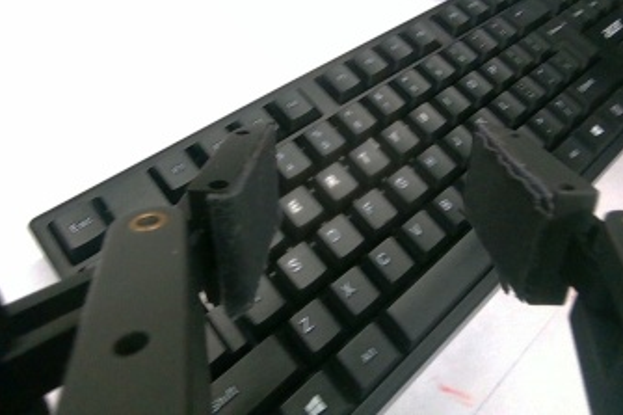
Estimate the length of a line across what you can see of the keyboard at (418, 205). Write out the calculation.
Actual size ≈ 13.1 cm
Endpoints: (339, 57), (473, 308)
Size in the image = √((473 - 339)² + (308 - 57)²) = 285 px
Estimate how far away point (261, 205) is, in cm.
9.5
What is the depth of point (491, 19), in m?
0.231
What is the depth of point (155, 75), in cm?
20.0
